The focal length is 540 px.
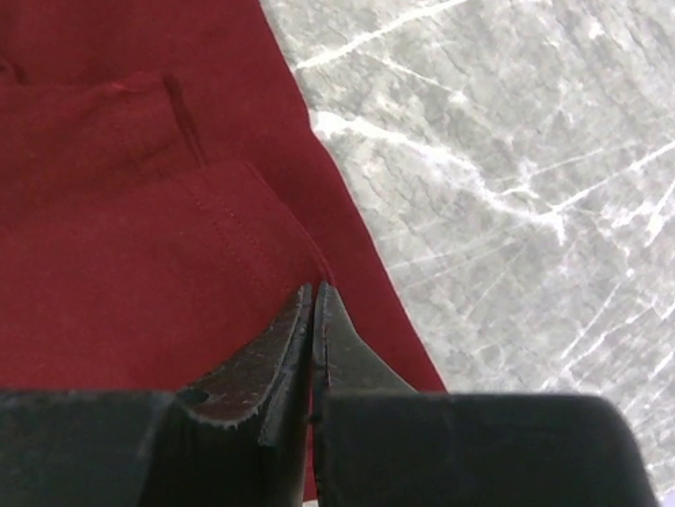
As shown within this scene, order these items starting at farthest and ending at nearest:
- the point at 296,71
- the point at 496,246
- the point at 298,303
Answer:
1. the point at 496,246
2. the point at 296,71
3. the point at 298,303

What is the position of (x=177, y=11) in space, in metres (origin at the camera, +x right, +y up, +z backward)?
(-0.061, 0.092, -0.199)

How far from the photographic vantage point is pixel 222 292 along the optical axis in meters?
0.226

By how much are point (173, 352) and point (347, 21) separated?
0.525ft

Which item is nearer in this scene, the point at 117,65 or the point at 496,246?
the point at 117,65

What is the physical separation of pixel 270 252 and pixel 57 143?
0.092 m

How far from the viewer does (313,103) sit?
0.756ft

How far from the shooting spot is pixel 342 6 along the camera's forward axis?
22.1 cm

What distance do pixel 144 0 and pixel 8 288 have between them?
12.3 cm

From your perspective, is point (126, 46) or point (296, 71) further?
point (296, 71)

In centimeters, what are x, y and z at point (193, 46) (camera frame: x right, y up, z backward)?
(-5.6, 8.1, -20.4)

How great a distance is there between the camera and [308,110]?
0.231 m

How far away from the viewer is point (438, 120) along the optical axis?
0.249 metres

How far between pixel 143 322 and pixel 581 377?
257mm

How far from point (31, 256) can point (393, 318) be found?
160 millimetres

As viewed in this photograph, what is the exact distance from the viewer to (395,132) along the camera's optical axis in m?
0.245

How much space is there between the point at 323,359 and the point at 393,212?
0.171m

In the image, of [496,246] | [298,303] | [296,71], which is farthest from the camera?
[496,246]

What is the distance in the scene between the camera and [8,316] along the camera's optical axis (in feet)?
0.684

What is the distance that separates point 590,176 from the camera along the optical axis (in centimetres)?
28.3

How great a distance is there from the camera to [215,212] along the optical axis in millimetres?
218

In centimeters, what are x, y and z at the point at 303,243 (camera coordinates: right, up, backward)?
(-1.5, 0.4, -23.0)

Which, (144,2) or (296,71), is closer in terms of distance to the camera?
(144,2)
